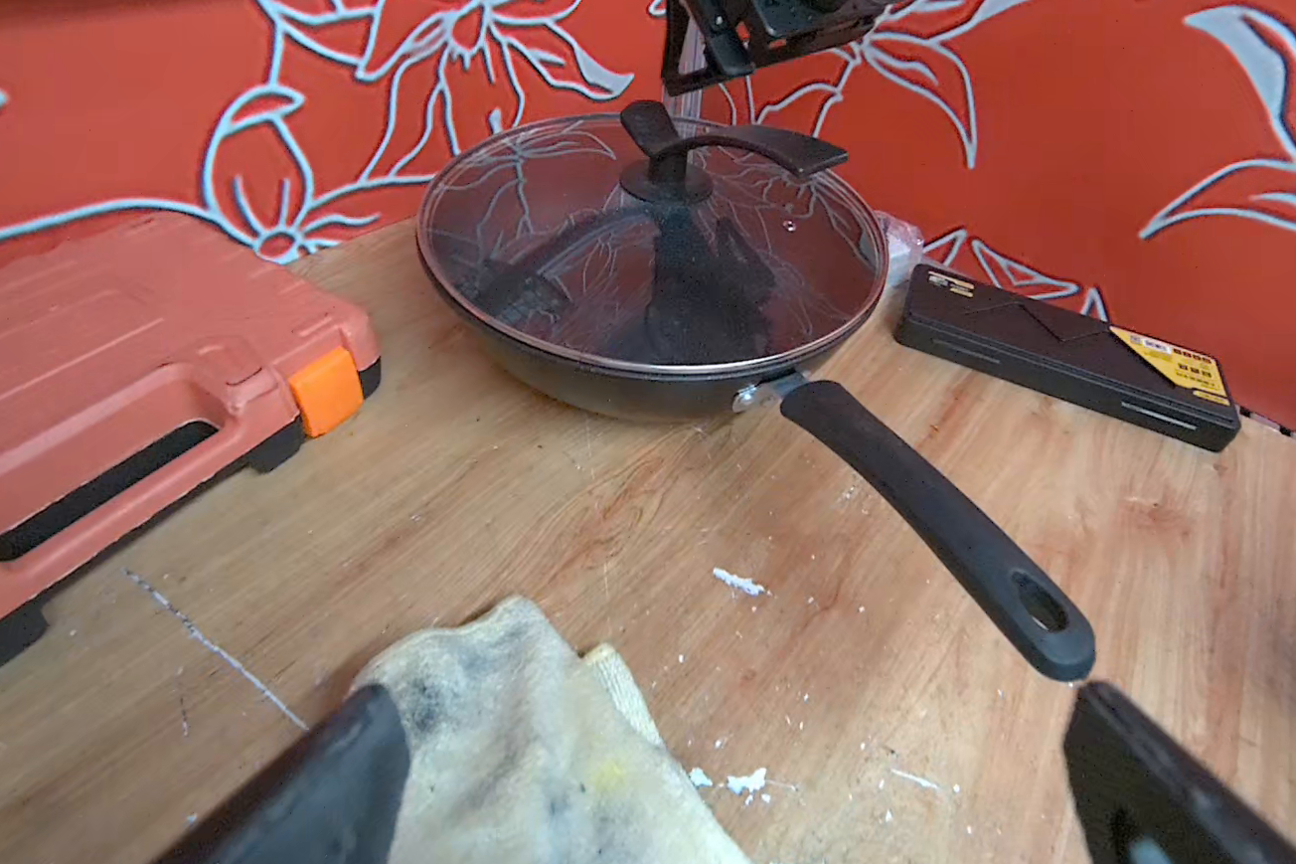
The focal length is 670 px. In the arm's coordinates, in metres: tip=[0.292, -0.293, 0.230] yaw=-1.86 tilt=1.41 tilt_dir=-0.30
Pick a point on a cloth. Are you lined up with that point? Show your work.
Cloth: pixel (560, 842)
Spot straight below the gripper: below the picture
Error right in the picture ≈ -0.041 m
Error up in the picture ≈ 0.043 m
Picture right, in the arm's axes = (cos(yaw), sin(yaw)) = (cos(-1.86), sin(-1.86)) = (-0.285, -0.958)
Picture up, in the arm's axes = (-sin(yaw), cos(yaw)) = (0.958, -0.285)
Move = error right * picture right + error up * picture up = -0.041 * (-0.285, -0.958) + 0.043 * (0.958, -0.285) = (0.053, 0.027) m
Target = tip + move = (0.292, -0.293) + (0.053, 0.027) = (0.345, -0.266) m
Length of the move = sqrt(0.053^2 + 0.027^2) = 0.059 m
Lined up (within 0.02 m)? 0.059 >= 0.02, so no
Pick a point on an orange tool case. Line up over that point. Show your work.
Orange tool case: pixel (3, 420)
Spot straight below the gripper: below the picture
Error right in the picture ≈ -0.317 m
Error up in the picture ≈ 0.174 m
Picture right, in the arm's axes = (cos(yaw), sin(yaw)) = (cos(-1.86), sin(-1.86)) = (-0.285, -0.958)
Picture up, in the arm's axes = (-sin(yaw), cos(yaw)) = (0.958, -0.285)
Move = error right * picture right + error up * picture up = -0.317 * (-0.285, -0.958) + 0.174 * (0.958, -0.285) = (0.257, 0.254) m
Target = tip + move = (0.292, -0.293) + (0.257, 0.254) = (0.549, -0.039) m
Length of the move = sqrt(0.257^2 + 0.254^2) = 0.361 m
Lined up before moving (within 0.02 m)? 0.361 >= 0.02, so no
